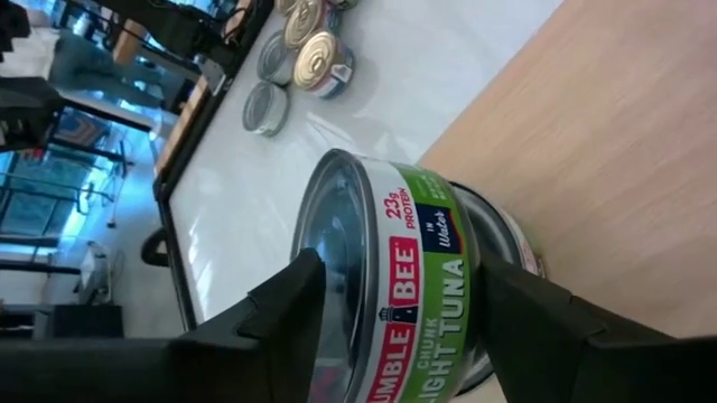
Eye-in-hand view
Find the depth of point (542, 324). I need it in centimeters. That's 6.8 cm.
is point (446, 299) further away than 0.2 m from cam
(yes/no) No
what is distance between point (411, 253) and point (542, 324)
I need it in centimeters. roughly 3.3 cm
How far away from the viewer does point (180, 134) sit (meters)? 0.862 m or so.
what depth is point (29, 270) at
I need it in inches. Estimated at 141.3 in.
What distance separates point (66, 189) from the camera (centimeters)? I'd say 406.5 cm.
